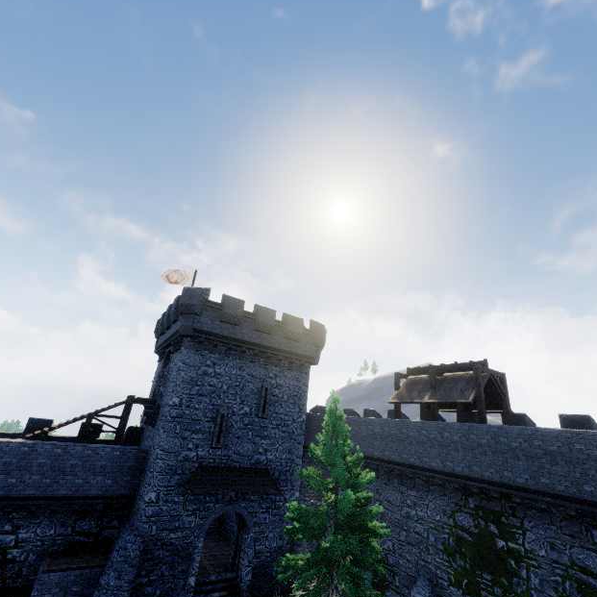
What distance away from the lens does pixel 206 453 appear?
18.8m

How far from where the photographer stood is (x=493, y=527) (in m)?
14.9

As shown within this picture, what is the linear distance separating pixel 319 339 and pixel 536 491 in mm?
15046

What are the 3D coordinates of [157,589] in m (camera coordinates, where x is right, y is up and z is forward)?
(-7.11, -14.75, 15.55)

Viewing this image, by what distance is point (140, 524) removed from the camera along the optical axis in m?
16.3

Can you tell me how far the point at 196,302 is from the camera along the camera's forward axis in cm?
1998

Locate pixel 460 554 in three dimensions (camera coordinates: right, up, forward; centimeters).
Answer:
(829, -1316, 1576)

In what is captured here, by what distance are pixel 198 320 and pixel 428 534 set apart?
60.5 ft

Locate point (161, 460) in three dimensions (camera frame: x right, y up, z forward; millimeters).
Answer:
(-7797, -9265, 17491)

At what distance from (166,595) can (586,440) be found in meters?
21.0

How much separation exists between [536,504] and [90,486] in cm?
2315

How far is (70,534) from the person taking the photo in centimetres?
1728

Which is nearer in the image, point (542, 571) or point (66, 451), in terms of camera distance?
point (542, 571)

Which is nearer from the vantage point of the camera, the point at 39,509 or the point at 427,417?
the point at 39,509

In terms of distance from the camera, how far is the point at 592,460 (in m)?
12.4

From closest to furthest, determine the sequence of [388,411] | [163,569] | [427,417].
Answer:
[163,569] < [427,417] < [388,411]

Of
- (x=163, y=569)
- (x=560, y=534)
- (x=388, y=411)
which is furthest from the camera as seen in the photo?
(x=388, y=411)

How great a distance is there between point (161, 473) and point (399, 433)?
14.7 m

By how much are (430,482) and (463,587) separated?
14.9 feet

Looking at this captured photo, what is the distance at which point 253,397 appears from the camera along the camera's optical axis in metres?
21.3

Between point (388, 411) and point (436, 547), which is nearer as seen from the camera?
point (436, 547)

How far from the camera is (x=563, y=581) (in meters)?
12.4

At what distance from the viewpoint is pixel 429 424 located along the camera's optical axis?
61.4 feet
